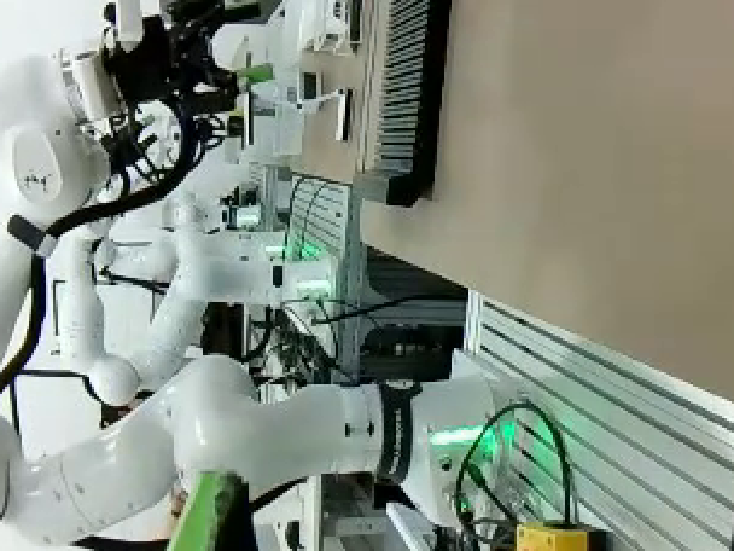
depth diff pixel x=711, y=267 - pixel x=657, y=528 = -28.7 cm
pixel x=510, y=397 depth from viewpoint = 103.0 cm
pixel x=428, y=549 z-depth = 118.7 cm
